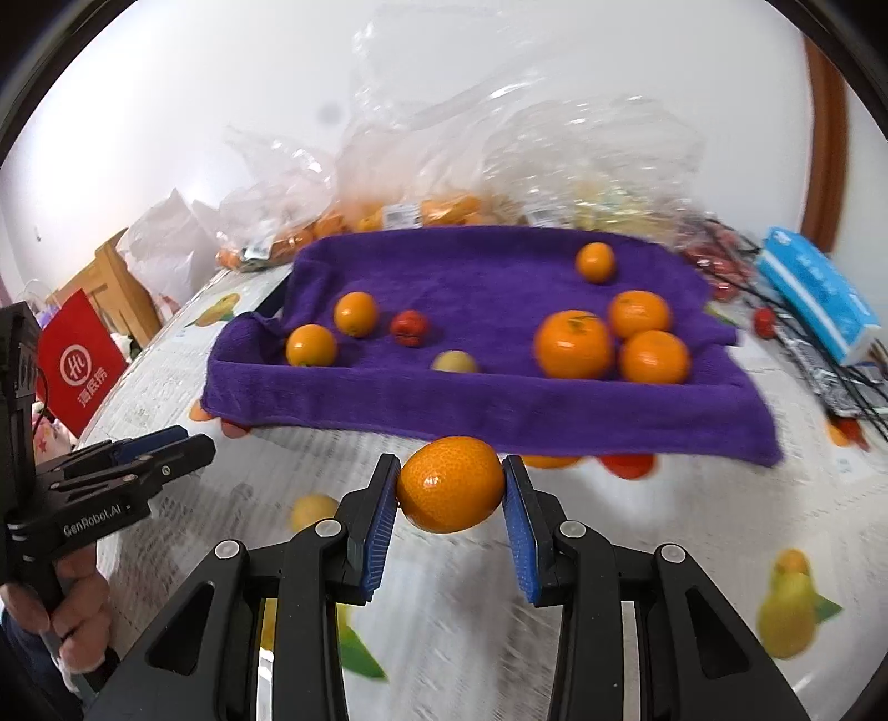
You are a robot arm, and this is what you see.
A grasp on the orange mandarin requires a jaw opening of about 4 cm.
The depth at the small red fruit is 22 cm.
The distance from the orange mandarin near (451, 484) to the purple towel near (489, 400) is 6 cm.
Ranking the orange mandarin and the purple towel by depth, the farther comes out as the purple towel.
